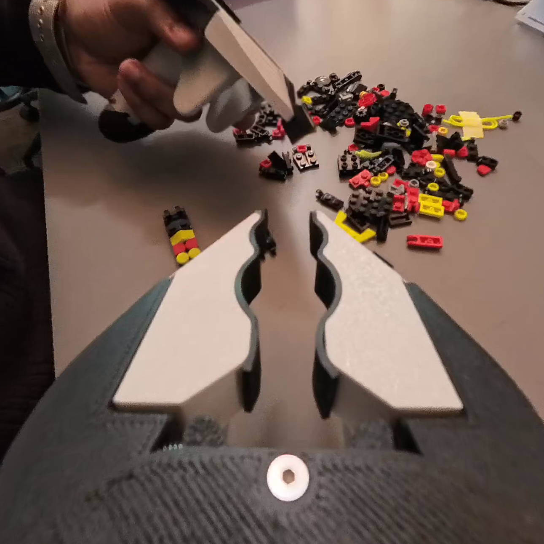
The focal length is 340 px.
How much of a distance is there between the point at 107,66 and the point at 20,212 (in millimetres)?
120

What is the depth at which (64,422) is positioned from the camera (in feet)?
0.214

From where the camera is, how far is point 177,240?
230mm

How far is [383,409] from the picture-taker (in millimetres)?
66

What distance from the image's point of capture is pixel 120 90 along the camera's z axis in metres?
0.225

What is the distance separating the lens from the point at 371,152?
0.265 metres

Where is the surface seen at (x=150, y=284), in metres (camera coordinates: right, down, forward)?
(-0.078, 0.005, 0.228)

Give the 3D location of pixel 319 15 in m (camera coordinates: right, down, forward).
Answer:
(0.059, -0.315, 0.382)

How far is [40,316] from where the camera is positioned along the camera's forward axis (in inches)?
8.71

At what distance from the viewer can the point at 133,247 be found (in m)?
0.243

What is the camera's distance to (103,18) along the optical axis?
8.21 inches

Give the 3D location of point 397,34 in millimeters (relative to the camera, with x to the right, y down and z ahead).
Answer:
(142, -270, 351)

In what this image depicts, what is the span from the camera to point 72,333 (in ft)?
0.709

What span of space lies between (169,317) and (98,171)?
249mm

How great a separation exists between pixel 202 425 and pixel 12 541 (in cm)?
2.8

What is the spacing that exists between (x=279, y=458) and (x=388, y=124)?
0.288 metres
